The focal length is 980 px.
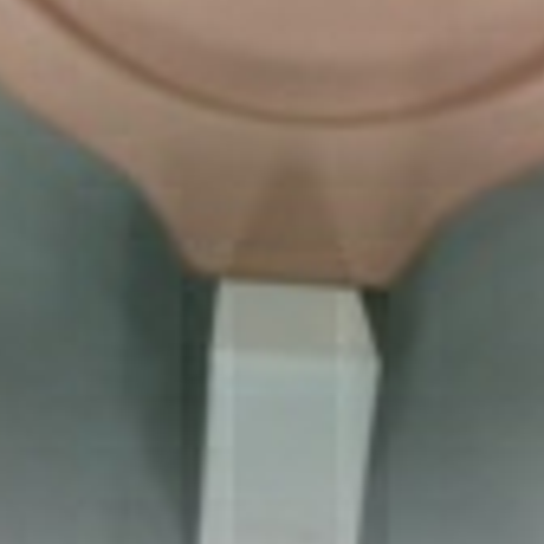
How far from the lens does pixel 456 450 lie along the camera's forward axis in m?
0.16

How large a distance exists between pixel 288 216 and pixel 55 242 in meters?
0.04

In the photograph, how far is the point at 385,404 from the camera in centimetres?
15.6

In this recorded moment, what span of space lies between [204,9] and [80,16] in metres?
0.02

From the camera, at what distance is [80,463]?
0.16 m

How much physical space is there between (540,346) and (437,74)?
4.8cm

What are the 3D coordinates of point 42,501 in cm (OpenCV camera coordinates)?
(-3.8, 3.8, 16.1)

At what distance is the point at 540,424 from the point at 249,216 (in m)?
0.06

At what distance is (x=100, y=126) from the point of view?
0.13 m

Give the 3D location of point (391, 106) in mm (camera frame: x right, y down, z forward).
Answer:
(16, -22, 134)

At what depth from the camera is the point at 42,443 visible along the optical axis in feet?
0.52

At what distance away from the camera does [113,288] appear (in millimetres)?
152

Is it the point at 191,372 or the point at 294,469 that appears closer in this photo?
the point at 294,469

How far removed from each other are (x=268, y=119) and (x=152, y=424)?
5.6 cm

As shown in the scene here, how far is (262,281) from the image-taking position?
0.433 feet

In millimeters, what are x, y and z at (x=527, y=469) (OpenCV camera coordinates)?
(42, 32, 159)

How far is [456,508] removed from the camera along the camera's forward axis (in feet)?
0.53

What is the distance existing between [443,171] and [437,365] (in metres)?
0.04

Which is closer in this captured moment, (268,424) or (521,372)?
(268,424)

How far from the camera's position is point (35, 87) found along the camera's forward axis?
0.410 feet
